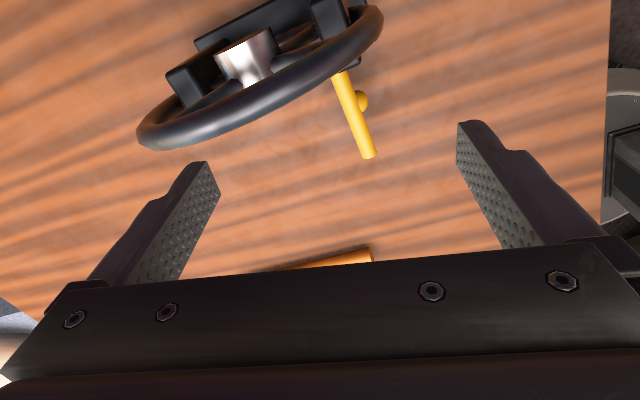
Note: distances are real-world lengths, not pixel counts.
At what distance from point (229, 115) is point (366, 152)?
202mm

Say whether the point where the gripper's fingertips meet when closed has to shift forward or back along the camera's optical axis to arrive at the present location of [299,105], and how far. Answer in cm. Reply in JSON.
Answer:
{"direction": "forward", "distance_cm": 21.8}

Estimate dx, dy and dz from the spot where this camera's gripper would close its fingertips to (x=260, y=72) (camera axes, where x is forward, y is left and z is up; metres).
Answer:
(0.067, 0.043, 0.066)

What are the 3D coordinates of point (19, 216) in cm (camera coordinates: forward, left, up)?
(51.0, 45.8, -2.5)

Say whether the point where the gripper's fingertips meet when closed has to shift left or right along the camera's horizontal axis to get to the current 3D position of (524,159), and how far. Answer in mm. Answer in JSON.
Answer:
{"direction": "right", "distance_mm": 61}

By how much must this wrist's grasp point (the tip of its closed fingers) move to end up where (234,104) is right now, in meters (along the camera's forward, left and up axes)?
(0.008, 0.045, 0.028)

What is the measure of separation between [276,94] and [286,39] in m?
0.165

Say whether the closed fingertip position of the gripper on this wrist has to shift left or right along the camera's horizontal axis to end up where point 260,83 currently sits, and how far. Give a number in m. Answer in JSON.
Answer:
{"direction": "left", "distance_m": 0.032}

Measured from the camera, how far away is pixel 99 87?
0.376 meters

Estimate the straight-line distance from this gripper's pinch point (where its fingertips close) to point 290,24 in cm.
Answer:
22.3

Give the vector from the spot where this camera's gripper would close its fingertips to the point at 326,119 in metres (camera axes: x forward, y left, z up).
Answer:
(0.225, -0.003, 0.073)

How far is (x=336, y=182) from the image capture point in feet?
1.395

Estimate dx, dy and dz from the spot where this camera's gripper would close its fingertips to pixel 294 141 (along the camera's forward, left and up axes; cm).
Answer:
(24.4, 3.4, 5.2)

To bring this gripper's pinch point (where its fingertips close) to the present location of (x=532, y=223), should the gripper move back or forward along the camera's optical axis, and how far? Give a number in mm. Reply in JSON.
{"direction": "back", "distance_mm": 67}

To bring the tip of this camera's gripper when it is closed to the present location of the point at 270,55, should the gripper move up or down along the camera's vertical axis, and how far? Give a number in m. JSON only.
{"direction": "up", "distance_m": 0.077}

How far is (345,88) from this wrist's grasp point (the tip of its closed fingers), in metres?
0.176

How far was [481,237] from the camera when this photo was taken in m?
0.459

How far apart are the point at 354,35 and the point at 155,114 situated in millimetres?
154

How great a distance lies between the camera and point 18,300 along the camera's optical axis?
2.122ft

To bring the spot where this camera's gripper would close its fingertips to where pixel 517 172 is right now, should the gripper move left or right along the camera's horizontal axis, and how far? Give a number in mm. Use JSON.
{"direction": "right", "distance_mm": 56}
